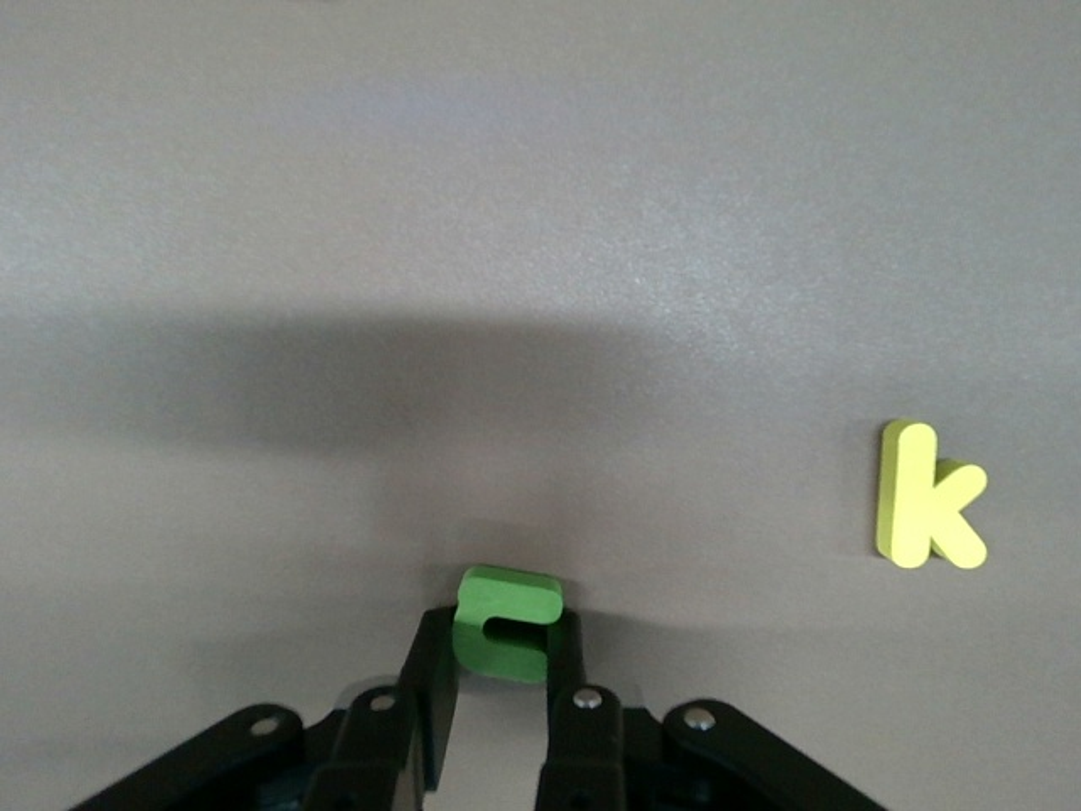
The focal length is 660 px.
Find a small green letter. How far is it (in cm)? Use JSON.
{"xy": [500, 600], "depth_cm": 14.6}
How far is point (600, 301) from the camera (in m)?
0.15
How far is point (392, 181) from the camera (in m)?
0.14
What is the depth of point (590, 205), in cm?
14.5
